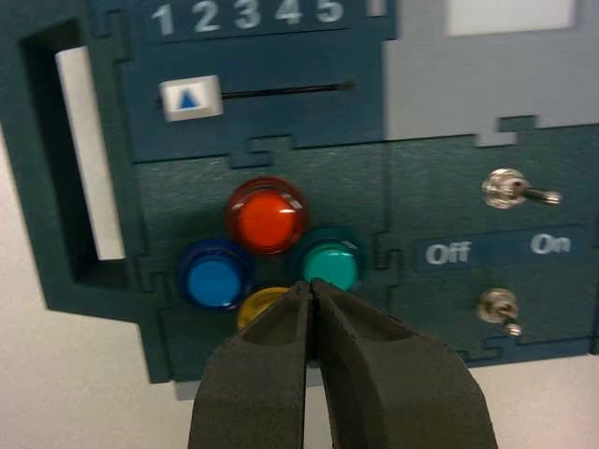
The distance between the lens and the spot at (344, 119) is 15.7 cm.
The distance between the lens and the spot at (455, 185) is 16.8 cm.
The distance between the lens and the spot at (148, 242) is 16.2 cm.
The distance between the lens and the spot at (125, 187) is 15.5 cm.
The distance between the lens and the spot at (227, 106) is 15.1 cm.
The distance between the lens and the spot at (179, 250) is 16.4 cm.
